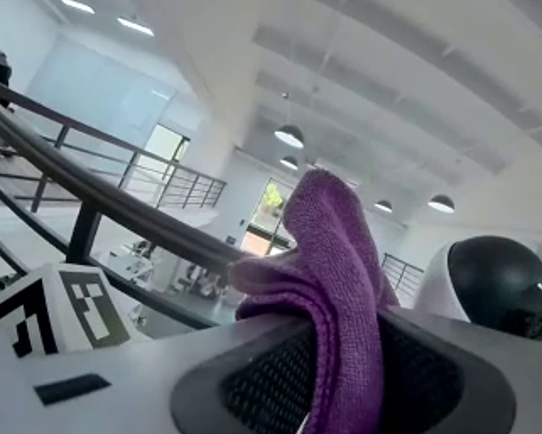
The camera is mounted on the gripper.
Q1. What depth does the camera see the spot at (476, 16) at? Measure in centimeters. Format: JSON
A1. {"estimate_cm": 160.2}

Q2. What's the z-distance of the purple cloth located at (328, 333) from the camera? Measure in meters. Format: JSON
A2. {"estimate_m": 0.097}

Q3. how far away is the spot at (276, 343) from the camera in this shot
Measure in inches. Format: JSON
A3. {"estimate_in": 3.4}

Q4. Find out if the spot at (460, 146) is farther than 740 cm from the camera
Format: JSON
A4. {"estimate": false}

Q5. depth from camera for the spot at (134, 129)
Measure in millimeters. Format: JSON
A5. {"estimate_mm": 5509}

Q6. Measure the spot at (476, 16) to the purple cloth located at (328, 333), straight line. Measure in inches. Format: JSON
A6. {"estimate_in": 132.0}

